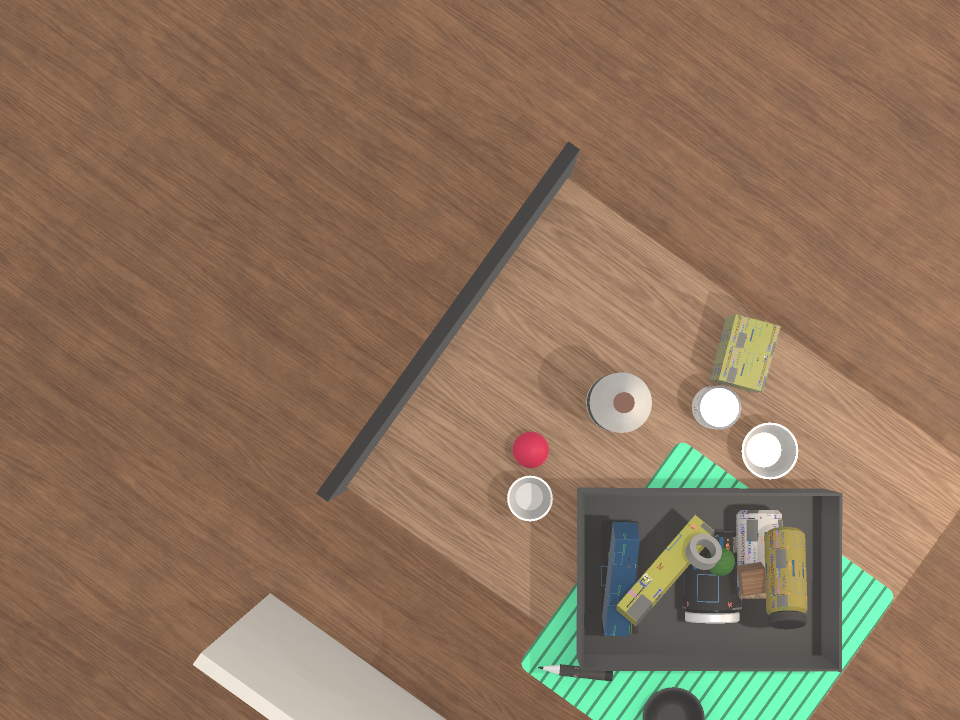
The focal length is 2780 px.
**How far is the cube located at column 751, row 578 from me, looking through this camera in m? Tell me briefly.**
Maybe 4.1 m.

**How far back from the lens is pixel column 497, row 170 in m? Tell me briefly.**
Maybe 5.1 m.

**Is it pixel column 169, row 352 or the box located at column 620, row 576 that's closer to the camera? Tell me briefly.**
Should be the box located at column 620, row 576.

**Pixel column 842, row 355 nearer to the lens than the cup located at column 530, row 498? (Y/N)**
N

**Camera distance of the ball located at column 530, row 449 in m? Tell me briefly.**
Close to 4.2 m.

